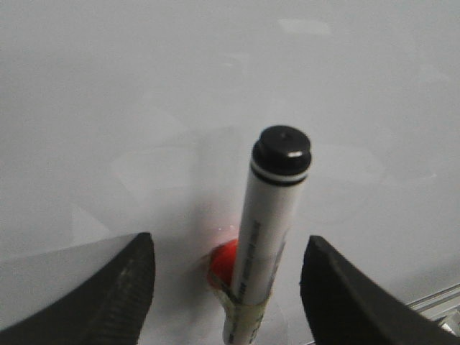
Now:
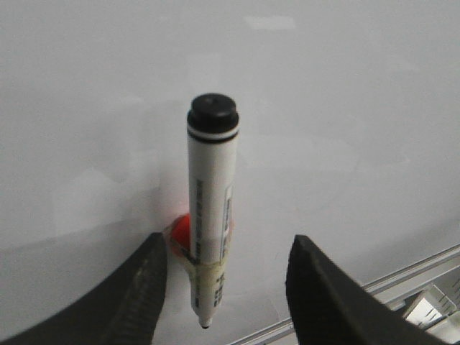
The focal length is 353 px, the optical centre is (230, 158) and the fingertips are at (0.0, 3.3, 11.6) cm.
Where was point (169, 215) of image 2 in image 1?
[208, 243]
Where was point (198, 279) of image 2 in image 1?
[236, 317]
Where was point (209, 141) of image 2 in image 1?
[275, 183]
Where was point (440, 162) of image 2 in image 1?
out of view
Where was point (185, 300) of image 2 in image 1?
[214, 326]
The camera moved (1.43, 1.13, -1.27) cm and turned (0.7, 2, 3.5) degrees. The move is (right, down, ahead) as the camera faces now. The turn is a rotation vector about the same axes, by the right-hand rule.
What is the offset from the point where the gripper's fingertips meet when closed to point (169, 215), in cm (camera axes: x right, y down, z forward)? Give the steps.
In image 1: (208, 243)
Lens distortion: small
Without the rotation = (208, 243) rotated by (-0.7, -2, -3.5) degrees = (201, 249)
Parallax in y = 249 - 215 = 34 px
Pixels from centre = 249 - 158 = 91 px
Depth = (focal length * move down - pixels from centre * move ahead) / parallax = (353 * 1.13 - 91 * (-1.27)) / 34 = (398.89 - (-115.57)) / 34 = 514.46 / 34 = 15.1 cm
Right of the camera = (x - centre x) * depth / focal length = (169 - 230) * 15.1 / 353 = -2.6 cm
Down from the camera = (y - centre y) * depth / focal length = (215 - 158) * 15.1 / 353 = 2.4 cm
From the fingertips = (right, down, depth) - fingertips = (-2.6, 2.4, 15.1) - (0.0, 3.3, 11.6) = (-2.6, -0.9, 3.5) cm
Would closing now pinch that exact spot? no
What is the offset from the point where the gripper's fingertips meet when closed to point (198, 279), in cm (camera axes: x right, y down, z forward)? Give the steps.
In image 1: (236, 317)
Lens distortion: small
Without the rotation = (236, 317) rotated by (-0.7, -2, -3.5) degrees = (234, 322)
Parallax in y = 322 - 279 = 43 px
Pixels from centre = 322 - 158 = 164 px
Depth = (focal length * move down - pixels from centre * move ahead) / parallax = (353 * 1.13 - 164 * (-1.27)) / 43 = (398.89 - (-208.28)) / 43 = 607.17 / 43 = 14.1 cm
Right of the camera = (x - centre x) * depth / focal length = (198 - 230) * 14.1 / 353 = -1.3 cm
Down from the camera = (y - centre y) * depth / focal length = (279 - 158) * 14.1 / 353 = 4.8 cm
From the fingertips = (right, down, depth) - fingertips = (-1.3, 4.8, 14.1) - (0.0, 3.3, 11.6) = (-1.3, 1.5, 2.5) cm
Would closing now pinch that exact spot? no
